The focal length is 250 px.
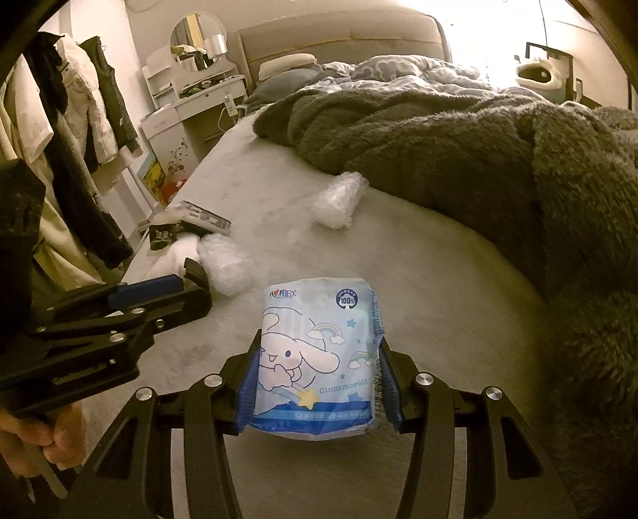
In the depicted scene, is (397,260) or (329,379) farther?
(397,260)

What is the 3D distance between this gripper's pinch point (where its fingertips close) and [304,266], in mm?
74

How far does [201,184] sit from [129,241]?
1208mm

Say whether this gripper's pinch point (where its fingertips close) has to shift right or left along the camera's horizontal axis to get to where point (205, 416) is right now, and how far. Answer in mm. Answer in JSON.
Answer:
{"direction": "left", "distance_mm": 35}

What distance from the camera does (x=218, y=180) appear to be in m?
0.383

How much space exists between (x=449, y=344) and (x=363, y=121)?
279 millimetres

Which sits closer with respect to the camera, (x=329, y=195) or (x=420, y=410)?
(x=420, y=410)

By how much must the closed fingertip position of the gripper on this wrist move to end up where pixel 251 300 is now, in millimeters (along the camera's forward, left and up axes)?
(49, 52, 13)

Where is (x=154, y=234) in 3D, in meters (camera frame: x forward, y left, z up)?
(0.189, 0.152, 0.032)

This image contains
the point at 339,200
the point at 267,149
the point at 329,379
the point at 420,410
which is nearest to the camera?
the point at 420,410

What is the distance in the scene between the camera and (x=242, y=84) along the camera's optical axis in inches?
46.00

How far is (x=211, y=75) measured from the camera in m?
1.231

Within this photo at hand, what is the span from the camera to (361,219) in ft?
0.709

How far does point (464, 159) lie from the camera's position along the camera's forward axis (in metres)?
0.142

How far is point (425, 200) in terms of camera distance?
0.648ft

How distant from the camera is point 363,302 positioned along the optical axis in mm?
117

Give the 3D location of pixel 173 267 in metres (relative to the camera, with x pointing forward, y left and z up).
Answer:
(0.175, 0.119, 0.001)

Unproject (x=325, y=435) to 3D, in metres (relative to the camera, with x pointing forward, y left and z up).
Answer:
(0.080, -0.003, -0.065)

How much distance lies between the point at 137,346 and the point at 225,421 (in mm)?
57

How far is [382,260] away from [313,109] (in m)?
0.259

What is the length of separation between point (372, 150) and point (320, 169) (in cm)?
9.4

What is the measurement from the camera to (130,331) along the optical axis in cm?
8.5

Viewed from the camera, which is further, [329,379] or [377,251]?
[377,251]

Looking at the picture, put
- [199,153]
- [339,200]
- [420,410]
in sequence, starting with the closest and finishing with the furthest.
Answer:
[420,410], [339,200], [199,153]

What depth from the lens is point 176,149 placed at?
136.1 centimetres

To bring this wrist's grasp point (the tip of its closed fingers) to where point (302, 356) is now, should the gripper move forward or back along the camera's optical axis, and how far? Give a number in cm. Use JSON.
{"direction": "back", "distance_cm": 2.9}

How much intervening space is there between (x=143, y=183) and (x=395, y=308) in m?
1.687
